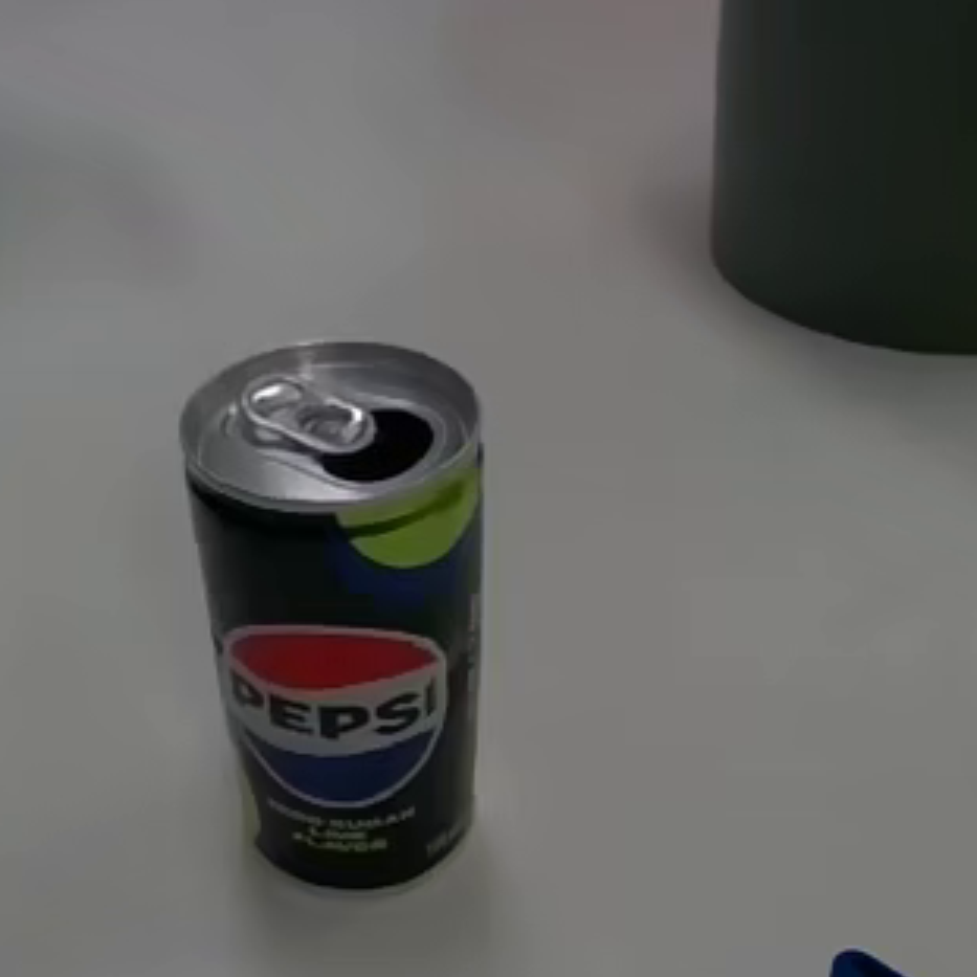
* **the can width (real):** 5 cm.
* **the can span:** 11 cm.
